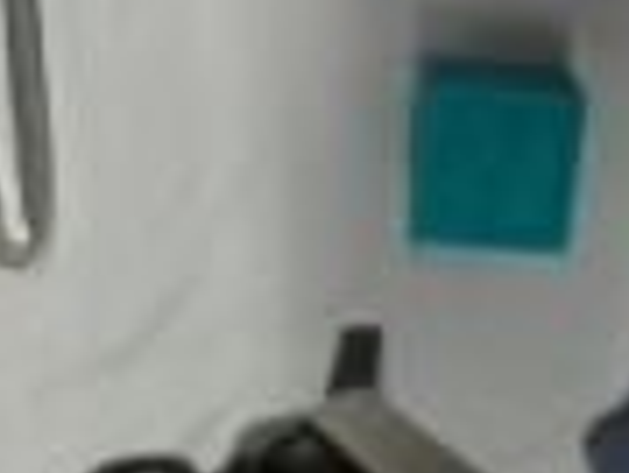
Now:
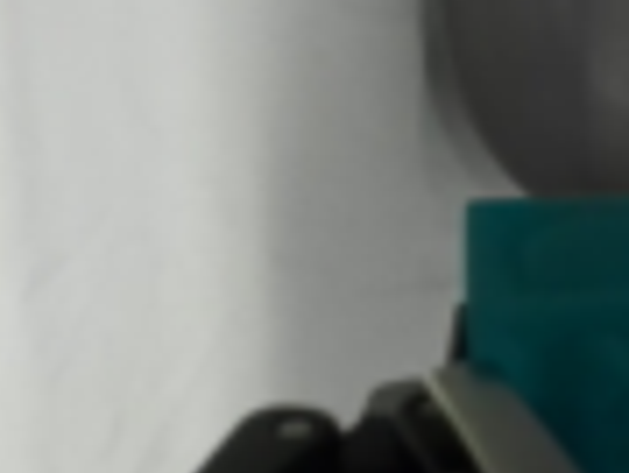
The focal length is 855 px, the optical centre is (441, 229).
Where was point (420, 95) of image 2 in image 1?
out of view
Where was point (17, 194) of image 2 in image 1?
out of view
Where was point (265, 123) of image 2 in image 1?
out of view
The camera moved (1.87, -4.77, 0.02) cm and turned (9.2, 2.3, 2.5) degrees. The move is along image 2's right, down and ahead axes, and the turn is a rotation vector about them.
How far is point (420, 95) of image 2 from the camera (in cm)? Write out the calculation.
In image 1: out of view, so can't triangulate
Depth by eye ≈ 31.5 cm
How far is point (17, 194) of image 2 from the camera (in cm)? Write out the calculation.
In image 1: out of view, so can't triangulate
Depth by eye ≈ 31.7 cm
